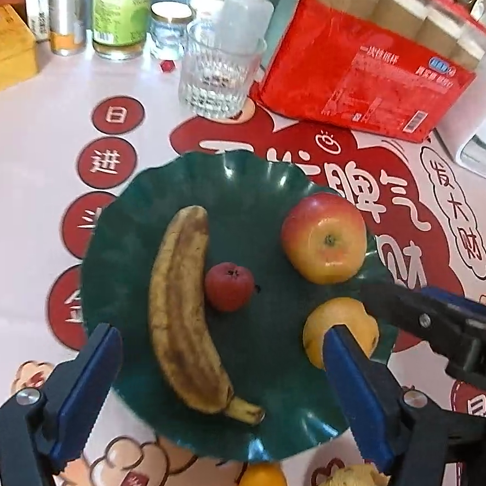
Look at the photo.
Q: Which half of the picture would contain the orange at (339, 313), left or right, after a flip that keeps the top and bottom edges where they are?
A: Left
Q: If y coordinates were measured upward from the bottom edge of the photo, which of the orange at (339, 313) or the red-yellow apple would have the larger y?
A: The red-yellow apple
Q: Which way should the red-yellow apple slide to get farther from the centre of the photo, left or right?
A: Right
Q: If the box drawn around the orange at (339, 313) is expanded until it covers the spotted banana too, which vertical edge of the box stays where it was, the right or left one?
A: Right
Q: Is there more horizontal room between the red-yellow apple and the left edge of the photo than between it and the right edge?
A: Yes
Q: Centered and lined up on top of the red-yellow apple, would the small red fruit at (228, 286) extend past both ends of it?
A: No
